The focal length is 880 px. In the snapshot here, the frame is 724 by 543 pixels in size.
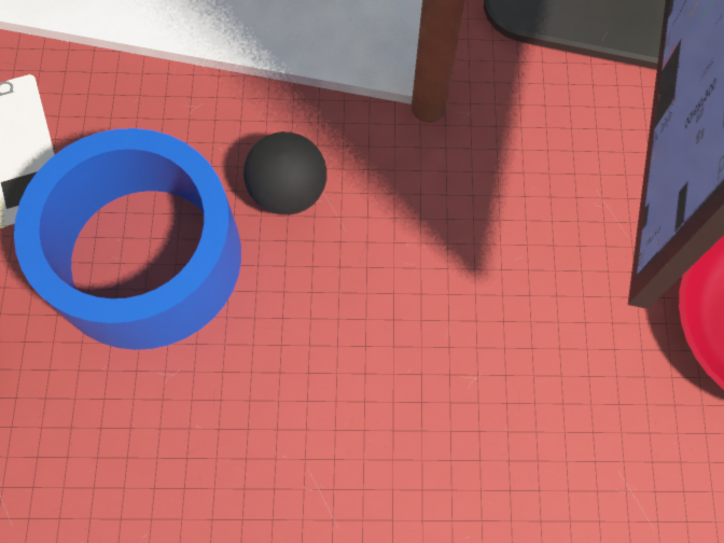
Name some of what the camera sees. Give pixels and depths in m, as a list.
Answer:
- ball [284,172]: 0.433 m

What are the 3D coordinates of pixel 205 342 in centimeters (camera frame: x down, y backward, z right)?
(3.6, -44.6, -7.9)

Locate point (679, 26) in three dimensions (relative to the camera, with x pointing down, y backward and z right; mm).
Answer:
(-100, -351, 129)

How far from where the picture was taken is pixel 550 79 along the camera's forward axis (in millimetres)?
499

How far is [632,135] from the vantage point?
487mm

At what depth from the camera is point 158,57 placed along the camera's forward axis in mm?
502

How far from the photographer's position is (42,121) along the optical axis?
0.49 meters

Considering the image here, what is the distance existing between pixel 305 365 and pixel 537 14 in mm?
242

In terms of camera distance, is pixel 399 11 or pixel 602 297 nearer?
pixel 602 297

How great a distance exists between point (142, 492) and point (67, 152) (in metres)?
0.17

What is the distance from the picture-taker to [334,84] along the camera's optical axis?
1.608 ft

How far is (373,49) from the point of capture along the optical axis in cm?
49.5

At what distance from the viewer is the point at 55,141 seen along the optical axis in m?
0.48

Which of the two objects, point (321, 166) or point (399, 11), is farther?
point (399, 11)

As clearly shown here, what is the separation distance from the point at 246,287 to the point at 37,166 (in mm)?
133

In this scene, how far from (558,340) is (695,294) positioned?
0.243ft

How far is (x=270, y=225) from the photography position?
18.42 inches
